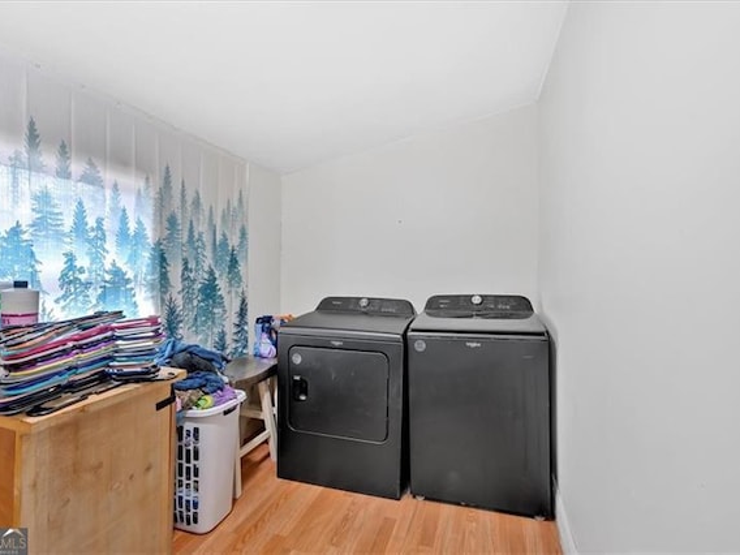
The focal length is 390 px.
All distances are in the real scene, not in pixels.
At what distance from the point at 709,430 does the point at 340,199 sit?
2.74m

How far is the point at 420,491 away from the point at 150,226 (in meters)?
1.98

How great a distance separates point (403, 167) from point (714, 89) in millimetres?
2414

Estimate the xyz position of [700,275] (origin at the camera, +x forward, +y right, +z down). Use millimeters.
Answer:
(683, 569, -3)

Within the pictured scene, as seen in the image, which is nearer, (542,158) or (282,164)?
(542,158)

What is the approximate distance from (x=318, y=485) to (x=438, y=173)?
2.20 metres

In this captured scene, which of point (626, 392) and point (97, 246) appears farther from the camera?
point (97, 246)

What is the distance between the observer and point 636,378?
3.11ft

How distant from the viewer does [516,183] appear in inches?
107

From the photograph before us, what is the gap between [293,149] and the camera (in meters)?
2.76

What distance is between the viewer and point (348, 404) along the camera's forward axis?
213cm

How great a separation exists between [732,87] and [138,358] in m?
1.69

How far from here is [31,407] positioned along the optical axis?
1.09 metres

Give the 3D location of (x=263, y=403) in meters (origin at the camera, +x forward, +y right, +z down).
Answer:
(2.40, -0.66, 0.77)

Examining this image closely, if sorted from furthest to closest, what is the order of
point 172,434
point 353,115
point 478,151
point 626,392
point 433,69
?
point 478,151 > point 353,115 > point 433,69 > point 172,434 > point 626,392

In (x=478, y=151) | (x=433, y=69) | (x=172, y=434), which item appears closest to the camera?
(x=172, y=434)

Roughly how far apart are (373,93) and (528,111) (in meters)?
1.21

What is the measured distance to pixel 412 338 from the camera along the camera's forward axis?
6.79 ft

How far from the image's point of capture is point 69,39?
1364 millimetres

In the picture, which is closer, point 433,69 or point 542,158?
point 433,69

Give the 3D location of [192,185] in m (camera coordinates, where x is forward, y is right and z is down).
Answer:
(2.28, -1.05, -0.54)

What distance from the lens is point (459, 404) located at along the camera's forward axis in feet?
6.54

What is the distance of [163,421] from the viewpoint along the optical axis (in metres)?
1.48
